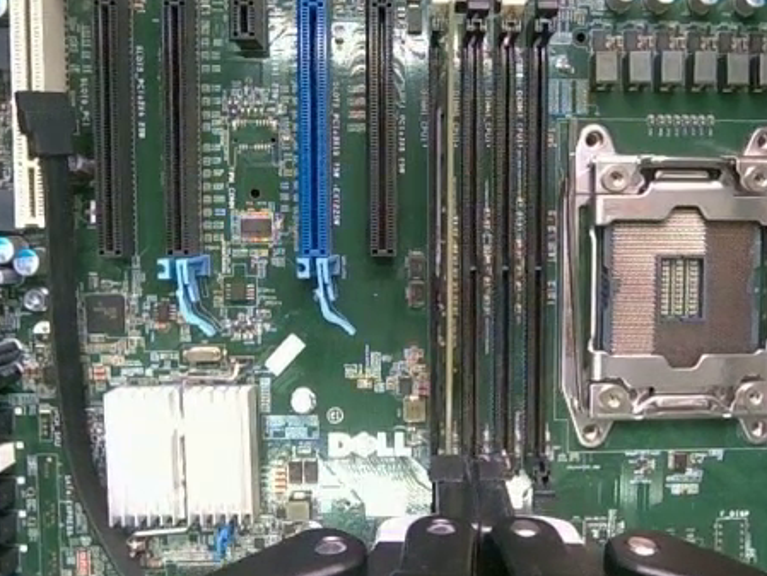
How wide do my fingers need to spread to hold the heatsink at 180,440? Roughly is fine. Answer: about 45 millimetres
